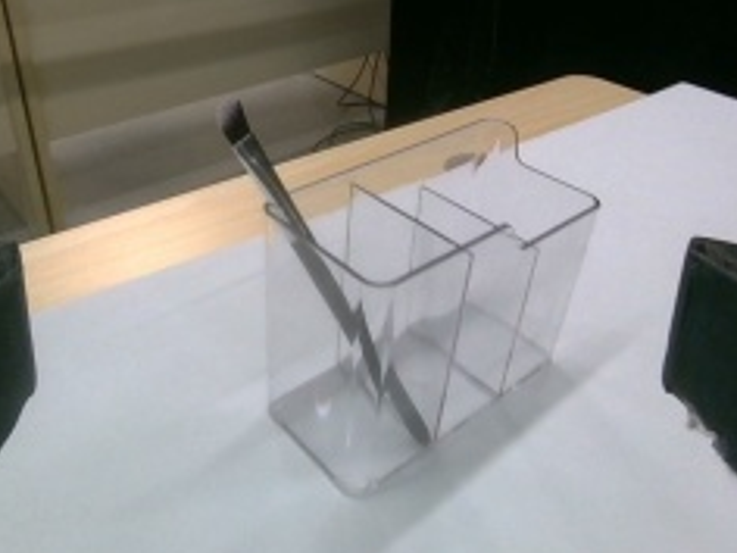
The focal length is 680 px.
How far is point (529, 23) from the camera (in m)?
1.388
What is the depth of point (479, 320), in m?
0.243
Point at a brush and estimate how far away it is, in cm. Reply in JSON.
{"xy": [248, 151], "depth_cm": 22.2}
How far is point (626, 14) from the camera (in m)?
1.175
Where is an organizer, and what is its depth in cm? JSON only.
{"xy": [413, 304], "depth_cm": 21.1}
